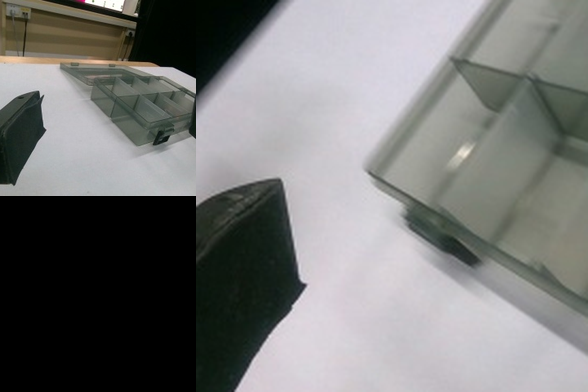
Of the two, pixel (556, 105) and pixel (448, 71), which is closest to the camera?
a. pixel (448, 71)
b. pixel (556, 105)

b

How far do you reckon pixel (310, 263) is from pixel (401, 248)?
a. 11.7 cm
b. 6.2 cm

b

Camera distance of pixel (401, 248)?
a. 22.8 cm
b. 36.6 cm
c. 58.7 cm

a

